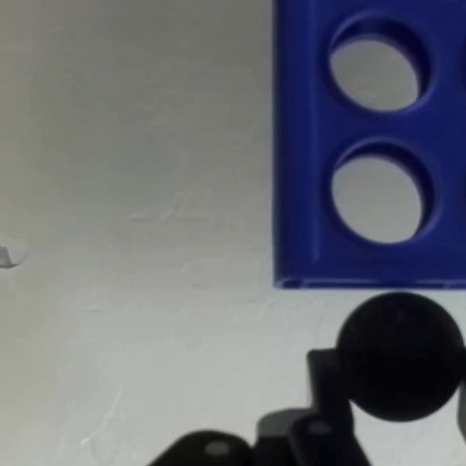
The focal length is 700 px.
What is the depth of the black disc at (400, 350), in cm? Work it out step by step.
Physical size ≈ 3.1 cm
Edge pixels: (390, 293), (413, 420)
Size in the image = √((413 - 390)² + (420 - 293)²) = 129 px
Depth = focal length × physical size / size in the image = 700 × 3.1 / 129 = 16.8 cm
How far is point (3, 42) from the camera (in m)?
0.239
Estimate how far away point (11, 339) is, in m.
0.232
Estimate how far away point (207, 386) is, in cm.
25.1
